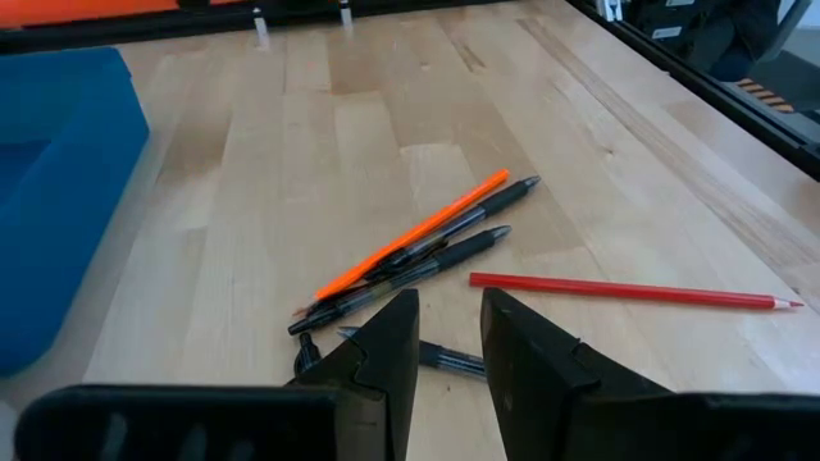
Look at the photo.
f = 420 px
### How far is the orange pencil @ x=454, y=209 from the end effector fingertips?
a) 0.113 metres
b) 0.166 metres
b) 0.166 metres

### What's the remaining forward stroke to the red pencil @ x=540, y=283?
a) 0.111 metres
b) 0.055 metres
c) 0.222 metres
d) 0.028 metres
a) 0.111 metres

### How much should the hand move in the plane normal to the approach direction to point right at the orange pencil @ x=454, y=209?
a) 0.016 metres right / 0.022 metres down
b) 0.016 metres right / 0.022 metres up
a) 0.016 metres right / 0.022 metres down

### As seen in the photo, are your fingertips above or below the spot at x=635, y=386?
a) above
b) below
a) above

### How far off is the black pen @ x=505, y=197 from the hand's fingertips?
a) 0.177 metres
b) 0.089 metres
a) 0.177 metres

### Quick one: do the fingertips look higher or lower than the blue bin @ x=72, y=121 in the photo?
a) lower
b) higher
a) lower

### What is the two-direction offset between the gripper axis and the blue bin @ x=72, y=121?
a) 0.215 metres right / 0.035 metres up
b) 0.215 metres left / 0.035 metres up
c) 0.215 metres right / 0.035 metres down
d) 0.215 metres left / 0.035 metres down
b) 0.215 metres left / 0.035 metres up

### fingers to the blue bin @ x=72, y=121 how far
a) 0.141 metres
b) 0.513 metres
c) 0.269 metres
c) 0.269 metres

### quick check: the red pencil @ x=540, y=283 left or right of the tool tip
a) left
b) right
b) right

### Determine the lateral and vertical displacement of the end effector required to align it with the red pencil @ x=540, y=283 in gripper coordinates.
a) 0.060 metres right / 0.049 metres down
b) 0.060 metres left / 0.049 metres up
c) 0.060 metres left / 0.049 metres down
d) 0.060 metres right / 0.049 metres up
a) 0.060 metres right / 0.049 metres down

